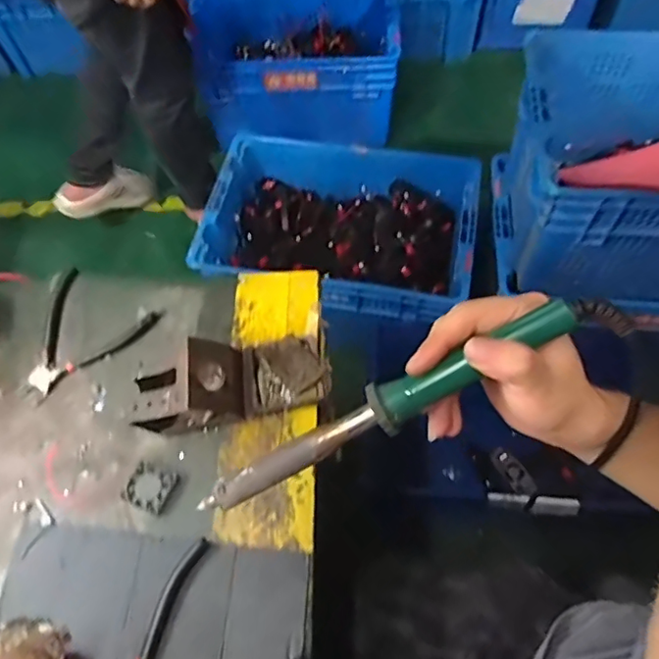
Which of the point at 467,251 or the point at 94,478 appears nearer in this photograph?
the point at 94,478

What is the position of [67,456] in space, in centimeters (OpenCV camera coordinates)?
(-25.2, 12.2, 53.9)

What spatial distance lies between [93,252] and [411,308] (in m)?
1.027

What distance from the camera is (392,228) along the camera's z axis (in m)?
1.265

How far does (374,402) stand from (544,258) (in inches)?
30.76

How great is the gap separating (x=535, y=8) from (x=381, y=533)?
1.638 meters

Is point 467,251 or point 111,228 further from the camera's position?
point 111,228

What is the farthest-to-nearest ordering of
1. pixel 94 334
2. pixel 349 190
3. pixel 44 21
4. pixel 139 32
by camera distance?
pixel 44 21 → pixel 349 190 → pixel 139 32 → pixel 94 334

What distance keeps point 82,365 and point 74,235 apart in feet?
4.080

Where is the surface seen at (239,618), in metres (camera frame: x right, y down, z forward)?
(-0.074, 0.238, 0.462)

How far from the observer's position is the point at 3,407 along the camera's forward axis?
1.870ft

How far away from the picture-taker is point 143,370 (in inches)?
20.33

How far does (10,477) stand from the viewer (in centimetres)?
54.0

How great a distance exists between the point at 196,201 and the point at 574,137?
0.918m

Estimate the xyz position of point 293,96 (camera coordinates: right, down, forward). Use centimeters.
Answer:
(-10.0, -65.4, 157.5)

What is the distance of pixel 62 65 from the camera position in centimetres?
193.7

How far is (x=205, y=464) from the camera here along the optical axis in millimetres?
526

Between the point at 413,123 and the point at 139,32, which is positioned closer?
the point at 139,32

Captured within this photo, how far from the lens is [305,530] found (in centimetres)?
49.2

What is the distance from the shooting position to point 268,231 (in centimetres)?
132.3

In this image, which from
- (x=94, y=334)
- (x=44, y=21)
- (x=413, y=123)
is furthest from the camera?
(x=413, y=123)

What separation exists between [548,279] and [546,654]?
2.314 feet

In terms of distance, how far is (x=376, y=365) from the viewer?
3.913 feet
